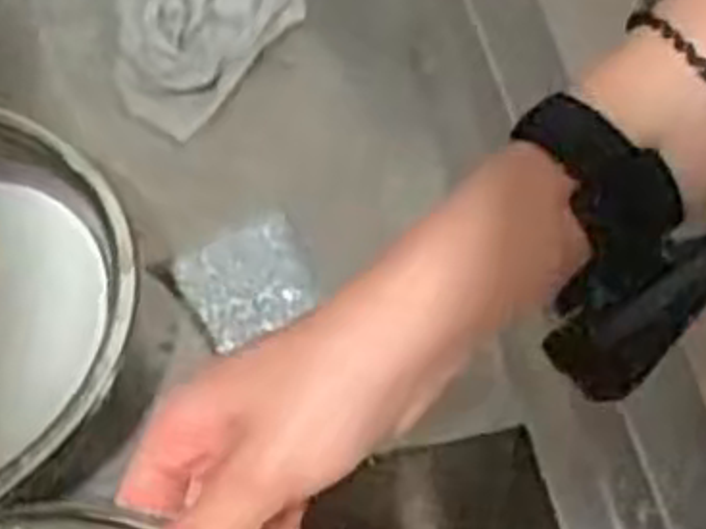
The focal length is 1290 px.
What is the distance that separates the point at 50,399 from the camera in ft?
2.562

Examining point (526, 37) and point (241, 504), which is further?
point (526, 37)

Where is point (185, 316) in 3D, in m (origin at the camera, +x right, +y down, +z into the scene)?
(-0.101, 0.031, 0.779)

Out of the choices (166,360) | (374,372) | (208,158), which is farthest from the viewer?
(208,158)

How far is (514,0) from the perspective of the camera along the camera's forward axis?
36.28 inches

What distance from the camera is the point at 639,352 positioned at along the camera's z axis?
473mm

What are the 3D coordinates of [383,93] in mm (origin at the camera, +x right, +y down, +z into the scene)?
(21, -117, 895)

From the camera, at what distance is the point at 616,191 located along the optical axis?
1.421ft

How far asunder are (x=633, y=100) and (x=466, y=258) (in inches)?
2.91

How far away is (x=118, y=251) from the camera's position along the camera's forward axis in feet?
2.236

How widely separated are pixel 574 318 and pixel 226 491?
0.457 feet

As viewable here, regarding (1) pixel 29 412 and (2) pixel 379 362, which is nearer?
(2) pixel 379 362

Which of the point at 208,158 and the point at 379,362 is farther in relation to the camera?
the point at 208,158

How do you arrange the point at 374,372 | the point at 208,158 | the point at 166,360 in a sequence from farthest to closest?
the point at 208,158
the point at 166,360
the point at 374,372

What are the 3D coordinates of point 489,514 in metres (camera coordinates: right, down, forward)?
(0.102, 0.188, 0.979)

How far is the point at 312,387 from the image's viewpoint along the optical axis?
42.0cm

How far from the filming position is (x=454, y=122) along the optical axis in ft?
2.958

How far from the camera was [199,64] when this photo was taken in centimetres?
84.5

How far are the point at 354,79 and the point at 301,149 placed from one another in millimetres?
65

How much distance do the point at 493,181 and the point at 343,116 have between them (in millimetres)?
467

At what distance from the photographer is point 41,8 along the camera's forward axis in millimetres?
927

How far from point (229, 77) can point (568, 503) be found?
1.169 feet

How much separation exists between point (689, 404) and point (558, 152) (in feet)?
0.984
